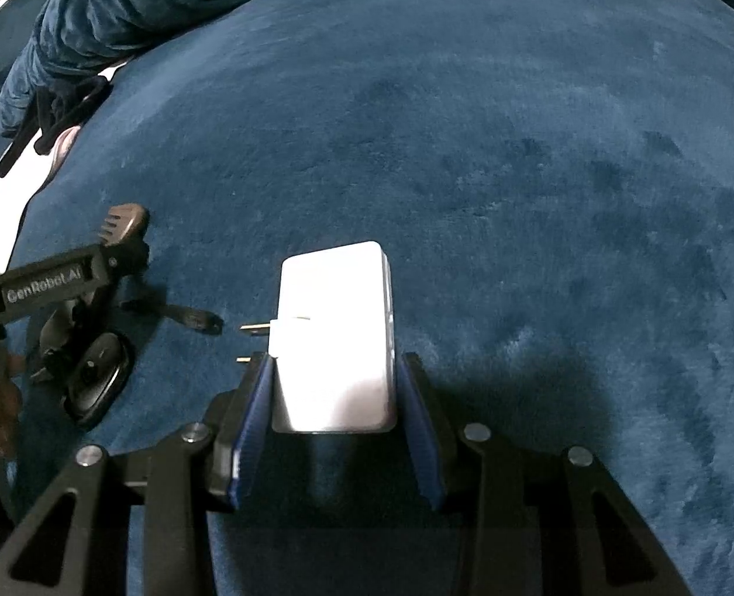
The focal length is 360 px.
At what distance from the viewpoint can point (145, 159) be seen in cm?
22.7

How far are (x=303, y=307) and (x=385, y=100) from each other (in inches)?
5.21

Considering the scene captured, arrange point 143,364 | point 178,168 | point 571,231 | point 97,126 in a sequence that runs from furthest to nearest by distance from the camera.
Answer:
1. point 97,126
2. point 178,168
3. point 143,364
4. point 571,231

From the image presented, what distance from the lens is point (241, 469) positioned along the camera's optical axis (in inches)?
2.76

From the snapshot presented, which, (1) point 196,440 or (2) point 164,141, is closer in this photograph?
(1) point 196,440

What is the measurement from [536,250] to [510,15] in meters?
0.225

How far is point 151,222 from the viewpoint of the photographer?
0.186 meters

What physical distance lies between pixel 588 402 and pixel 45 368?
273mm

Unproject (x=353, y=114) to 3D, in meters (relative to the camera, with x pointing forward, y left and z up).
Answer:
(0.180, 0.006, 0.101)

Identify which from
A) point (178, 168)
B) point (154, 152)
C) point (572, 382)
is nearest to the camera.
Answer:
point (572, 382)

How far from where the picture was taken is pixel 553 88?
15.6 centimetres

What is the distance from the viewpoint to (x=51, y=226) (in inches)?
9.22

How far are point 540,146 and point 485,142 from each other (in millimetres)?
27

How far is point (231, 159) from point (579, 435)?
8.58 inches

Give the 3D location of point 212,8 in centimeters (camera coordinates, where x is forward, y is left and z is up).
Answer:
(36.2, 21.5, 42.8)

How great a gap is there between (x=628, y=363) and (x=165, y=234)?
226 millimetres

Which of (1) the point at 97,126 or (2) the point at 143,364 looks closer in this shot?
(2) the point at 143,364

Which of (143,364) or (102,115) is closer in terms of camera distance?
(143,364)

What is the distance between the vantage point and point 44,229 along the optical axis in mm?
238

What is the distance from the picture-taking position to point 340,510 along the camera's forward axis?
101 millimetres

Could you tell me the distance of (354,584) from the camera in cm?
8.8

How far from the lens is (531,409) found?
0.100 m

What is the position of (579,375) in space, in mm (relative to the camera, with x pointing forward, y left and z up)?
(100, -69, -26)
